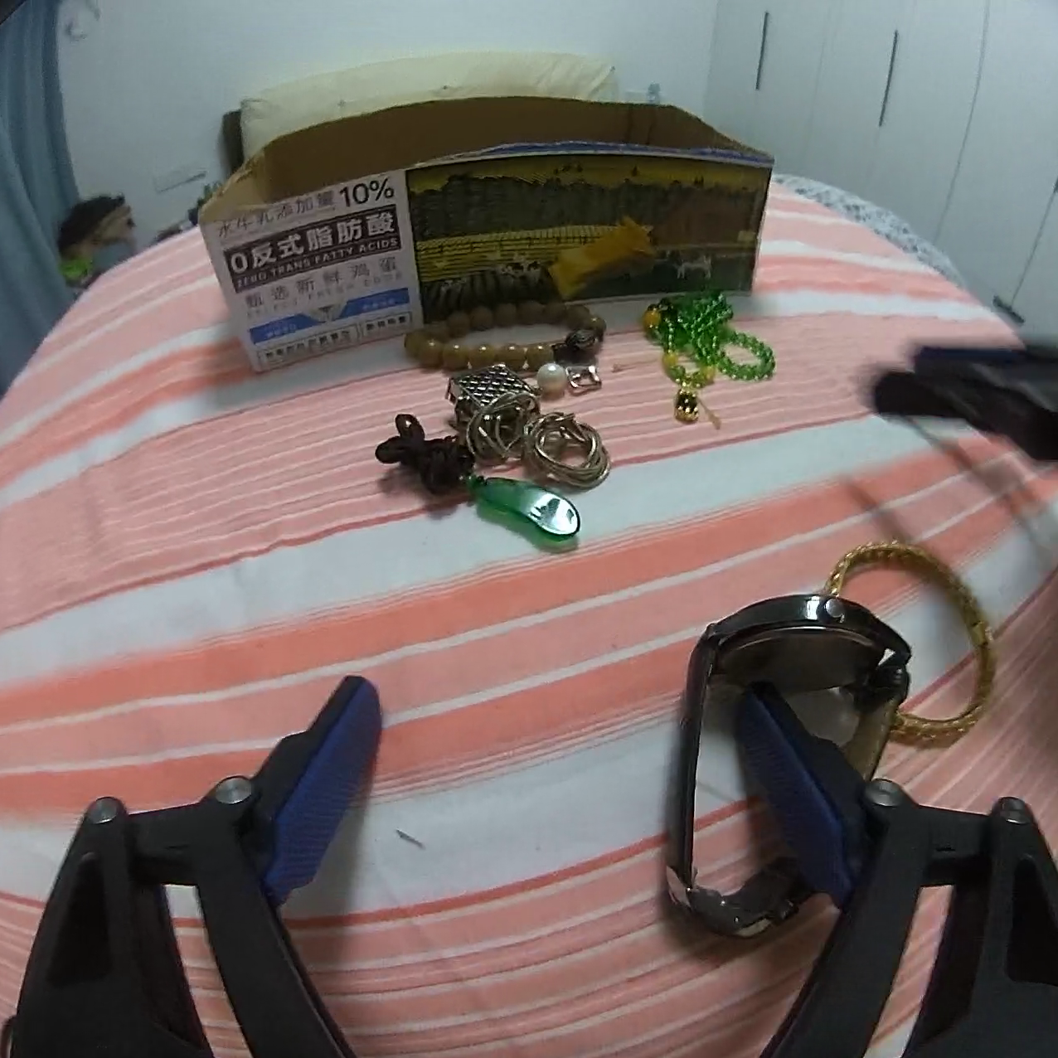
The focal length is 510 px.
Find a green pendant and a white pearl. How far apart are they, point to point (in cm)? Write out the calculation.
Green pendant: pixel (516, 499), depth ~ 15.1 cm
White pearl: pixel (553, 380), depth ~ 18.6 cm
Offset in the image plane ~ 5.0 cm
Depth offset = 18.6 - 15.1 = 3.5 cm
Straight-line distance = sqrt(offset in the image plane**2 + depth offset**2) = sqrt(5.0**2 + 3.5**2) = 6.1 cm
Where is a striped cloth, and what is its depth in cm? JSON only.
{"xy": [171, 544], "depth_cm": 14.3}
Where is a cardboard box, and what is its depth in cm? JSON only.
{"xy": [374, 226], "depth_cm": 17.1}
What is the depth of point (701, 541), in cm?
14.9
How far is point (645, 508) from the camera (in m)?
0.16
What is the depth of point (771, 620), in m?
0.10
